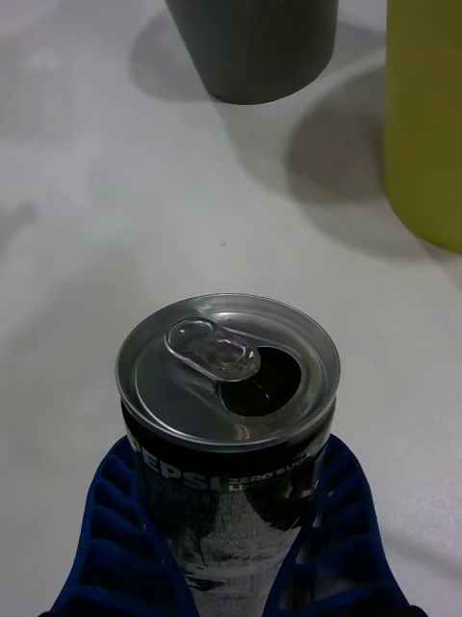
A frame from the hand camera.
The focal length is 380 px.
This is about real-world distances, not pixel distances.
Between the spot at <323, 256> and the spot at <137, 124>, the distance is 28.3 centimetres.
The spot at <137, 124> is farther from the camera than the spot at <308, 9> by 10.5 centimetres.
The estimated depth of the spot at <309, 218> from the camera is 33.1 centimetres.
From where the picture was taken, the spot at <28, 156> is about 47.3 centimetres away.
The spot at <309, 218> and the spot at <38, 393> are 28.4 centimetres apart.
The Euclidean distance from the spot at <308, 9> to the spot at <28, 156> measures 36.0 centimetres.
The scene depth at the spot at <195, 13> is 33.3 centimetres.
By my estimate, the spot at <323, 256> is 31.3 centimetres from the camera.
